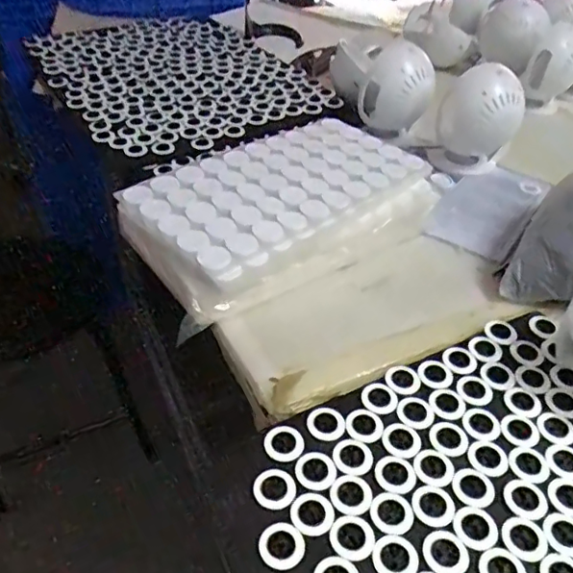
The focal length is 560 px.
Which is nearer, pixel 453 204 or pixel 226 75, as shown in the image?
pixel 453 204

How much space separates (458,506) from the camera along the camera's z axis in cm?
37.8

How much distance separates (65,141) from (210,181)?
25.4 cm

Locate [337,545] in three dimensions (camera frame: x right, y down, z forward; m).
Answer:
(0.033, 0.165, 0.354)

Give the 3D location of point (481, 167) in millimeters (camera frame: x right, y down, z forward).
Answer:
(259, -158, 741)

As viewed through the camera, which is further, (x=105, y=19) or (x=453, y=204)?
(x=105, y=19)

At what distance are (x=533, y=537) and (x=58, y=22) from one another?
3.134 ft

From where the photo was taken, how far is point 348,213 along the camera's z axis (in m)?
0.55

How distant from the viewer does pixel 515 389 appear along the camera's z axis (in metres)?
0.45

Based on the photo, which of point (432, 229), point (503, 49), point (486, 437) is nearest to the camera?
point (486, 437)

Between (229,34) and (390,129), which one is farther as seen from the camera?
(229,34)

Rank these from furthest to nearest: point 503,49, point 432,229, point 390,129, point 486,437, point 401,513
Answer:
point 503,49, point 390,129, point 432,229, point 486,437, point 401,513

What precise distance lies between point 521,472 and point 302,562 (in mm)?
171

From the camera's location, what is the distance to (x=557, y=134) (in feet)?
2.91

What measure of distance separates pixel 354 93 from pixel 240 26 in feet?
1.13

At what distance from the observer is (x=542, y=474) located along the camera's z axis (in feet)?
1.30

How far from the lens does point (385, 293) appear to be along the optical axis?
0.59 m

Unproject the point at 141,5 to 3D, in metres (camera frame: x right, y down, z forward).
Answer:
(-0.256, -0.497, 0.984)

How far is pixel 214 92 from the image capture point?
79.9cm

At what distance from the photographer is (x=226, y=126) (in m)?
0.74

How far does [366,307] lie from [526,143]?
490 mm

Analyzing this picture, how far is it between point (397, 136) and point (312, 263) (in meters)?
0.34

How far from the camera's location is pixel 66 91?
30.10 inches
